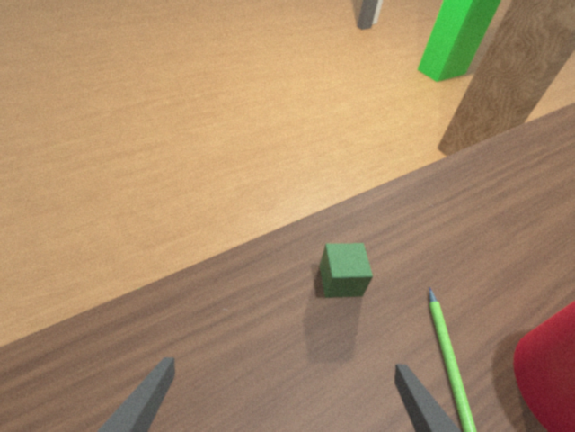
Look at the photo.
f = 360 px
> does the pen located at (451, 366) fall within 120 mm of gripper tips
No.
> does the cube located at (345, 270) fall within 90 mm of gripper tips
No.
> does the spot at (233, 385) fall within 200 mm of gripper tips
Yes.
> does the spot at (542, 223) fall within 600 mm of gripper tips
Yes.
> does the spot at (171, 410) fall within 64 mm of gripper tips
No.
